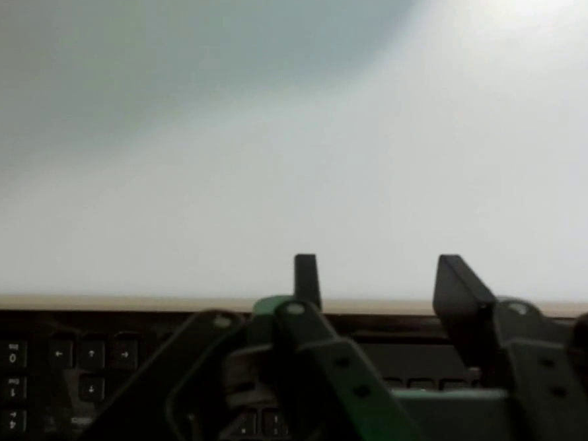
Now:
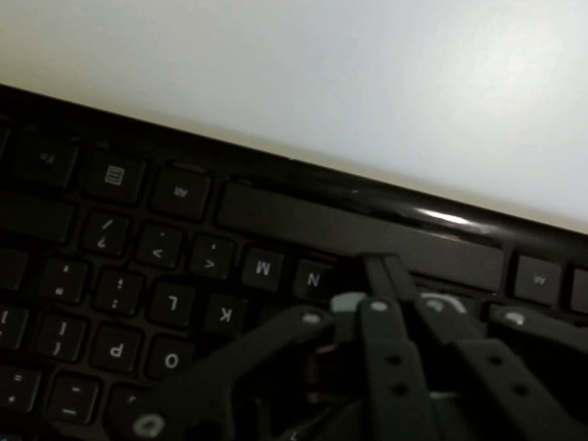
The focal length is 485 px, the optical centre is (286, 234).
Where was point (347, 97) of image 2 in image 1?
[387, 258]
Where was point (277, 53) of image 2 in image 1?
[334, 240]
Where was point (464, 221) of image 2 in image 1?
hidden
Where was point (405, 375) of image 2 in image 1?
on the gripper
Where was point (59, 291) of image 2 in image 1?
[243, 430]
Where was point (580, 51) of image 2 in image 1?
[549, 182]
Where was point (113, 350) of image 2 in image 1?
out of view
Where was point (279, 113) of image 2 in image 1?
[344, 280]
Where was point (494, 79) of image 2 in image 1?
[488, 219]
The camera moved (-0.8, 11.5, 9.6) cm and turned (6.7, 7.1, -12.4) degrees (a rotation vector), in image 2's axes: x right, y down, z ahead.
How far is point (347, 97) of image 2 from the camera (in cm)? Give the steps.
Same point in image 1: (387, 258)
Lens distortion: small
Corrected for the turn = (387, 258) rotated by (-6.7, -7.1, 12.4) degrees = (313, 329)
Disparity in y = 329 - 97 = 232 px
Pixels from centre = 329 - 234 = 95 px
Depth = (focal length * move down - pixels from centre * move ahead) / disparity = (485 * 11.5 - 95 * 9.6) / 232 = (5577.5 - 912) / 232 = 4665.5 / 232 = 20.1 cm
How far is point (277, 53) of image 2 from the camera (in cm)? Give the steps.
Same point in image 1: (334, 240)
Lens distortion: small
Corrected for the turn = (334, 240) rotated by (-6.7, -7.1, 12.4) degrees = (266, 300)
Disparity in y = 300 - 53 = 247 px
Pixels from centre = 300 - 234 = 66 px
Depth = (focal length * move down - pixels from centre * move ahead) / disparity = (485 * 11.5 - 66 * 9.6) / 247 = (5577.5 - 633.6) / 247 = 4943.9 / 247 = 20.0 cm
